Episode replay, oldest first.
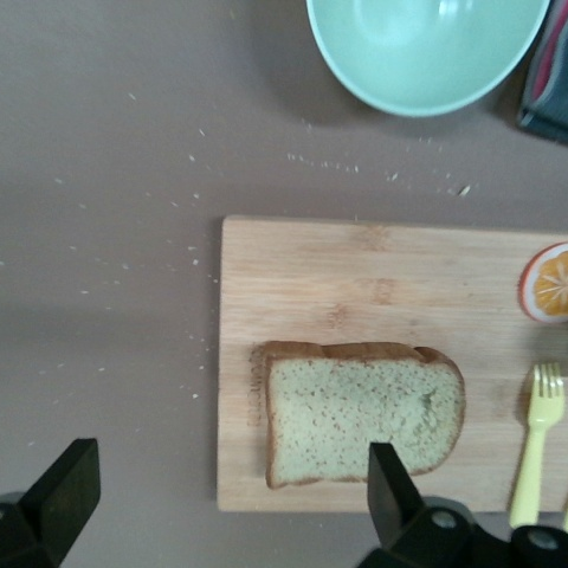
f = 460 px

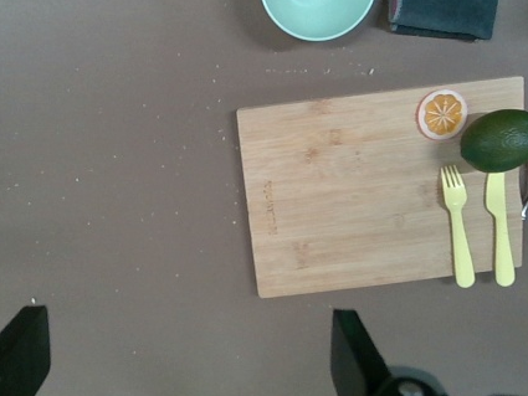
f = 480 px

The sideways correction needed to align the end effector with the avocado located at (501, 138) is 299 mm to the right.
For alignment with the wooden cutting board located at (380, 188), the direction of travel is right.
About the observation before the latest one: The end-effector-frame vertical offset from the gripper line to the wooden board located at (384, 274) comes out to 50 mm up.
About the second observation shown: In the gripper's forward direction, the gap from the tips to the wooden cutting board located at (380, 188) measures 397 mm.
